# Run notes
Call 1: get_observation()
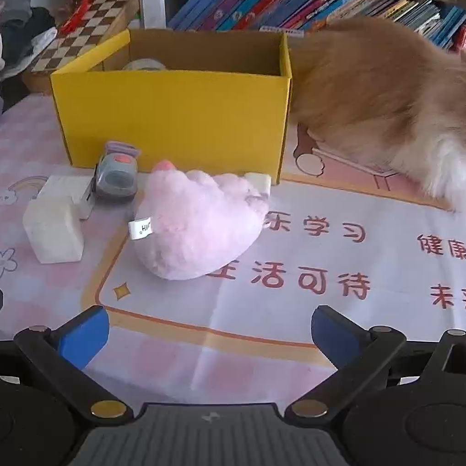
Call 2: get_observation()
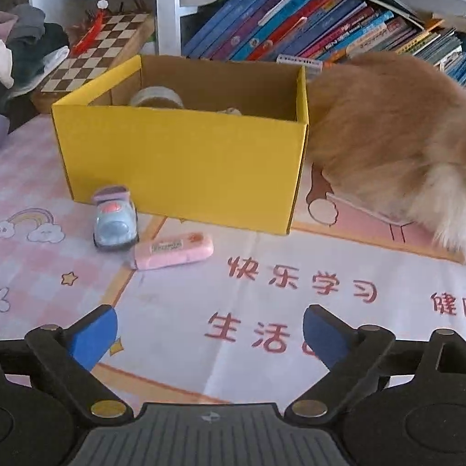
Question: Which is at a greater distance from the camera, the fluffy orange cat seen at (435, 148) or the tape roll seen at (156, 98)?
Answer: the tape roll

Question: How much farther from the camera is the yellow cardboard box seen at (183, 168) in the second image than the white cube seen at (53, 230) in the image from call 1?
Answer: 5.4 cm

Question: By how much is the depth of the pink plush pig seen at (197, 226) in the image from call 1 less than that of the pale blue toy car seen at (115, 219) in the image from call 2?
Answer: 7.1 cm

